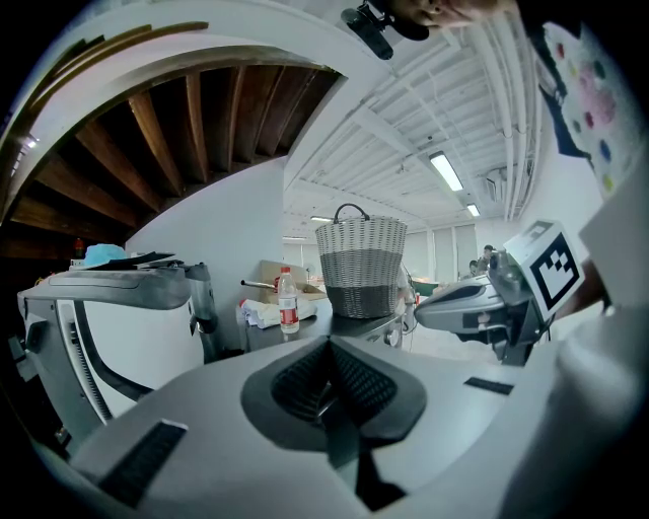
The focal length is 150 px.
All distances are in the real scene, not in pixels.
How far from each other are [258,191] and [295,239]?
288.5 cm

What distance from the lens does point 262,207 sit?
1.686m

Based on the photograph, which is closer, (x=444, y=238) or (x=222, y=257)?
(x=222, y=257)

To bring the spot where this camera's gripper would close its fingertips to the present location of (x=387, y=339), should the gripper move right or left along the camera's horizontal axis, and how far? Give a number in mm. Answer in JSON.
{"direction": "right", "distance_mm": 230}

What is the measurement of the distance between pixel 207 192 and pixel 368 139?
6.489 feet

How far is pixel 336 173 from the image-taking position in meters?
2.415

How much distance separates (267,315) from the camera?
570mm

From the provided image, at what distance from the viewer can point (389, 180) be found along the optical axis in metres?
2.528

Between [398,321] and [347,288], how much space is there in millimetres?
257

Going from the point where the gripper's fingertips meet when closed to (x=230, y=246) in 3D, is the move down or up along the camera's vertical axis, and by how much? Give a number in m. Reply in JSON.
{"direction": "up", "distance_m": 0.188}

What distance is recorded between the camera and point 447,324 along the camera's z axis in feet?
0.437

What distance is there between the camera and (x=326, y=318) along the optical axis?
2.043 ft

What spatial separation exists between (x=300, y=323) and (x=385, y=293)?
1.218ft

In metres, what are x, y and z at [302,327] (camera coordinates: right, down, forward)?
(-0.082, 0.254, 0.531)

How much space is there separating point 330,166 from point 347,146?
51.6cm

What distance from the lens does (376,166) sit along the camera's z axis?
2.139 metres

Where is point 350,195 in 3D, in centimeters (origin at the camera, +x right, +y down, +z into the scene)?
(56.3, -142.2, 319.4)

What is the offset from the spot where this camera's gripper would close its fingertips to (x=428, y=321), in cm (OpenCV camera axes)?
(11.3, 2.0, 4.1)

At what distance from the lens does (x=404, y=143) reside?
1.427 m

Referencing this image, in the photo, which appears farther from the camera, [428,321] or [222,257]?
[222,257]

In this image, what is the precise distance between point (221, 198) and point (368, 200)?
3049 mm

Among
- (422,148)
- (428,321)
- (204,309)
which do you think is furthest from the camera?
(422,148)

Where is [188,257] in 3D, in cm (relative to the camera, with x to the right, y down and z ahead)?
(-135.1, -1.3, 121.1)

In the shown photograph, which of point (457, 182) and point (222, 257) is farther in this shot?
point (457, 182)

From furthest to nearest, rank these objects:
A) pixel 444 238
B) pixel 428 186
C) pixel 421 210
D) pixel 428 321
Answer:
1. pixel 444 238
2. pixel 421 210
3. pixel 428 186
4. pixel 428 321

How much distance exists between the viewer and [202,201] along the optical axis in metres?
1.275

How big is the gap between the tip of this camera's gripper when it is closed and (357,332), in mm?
422
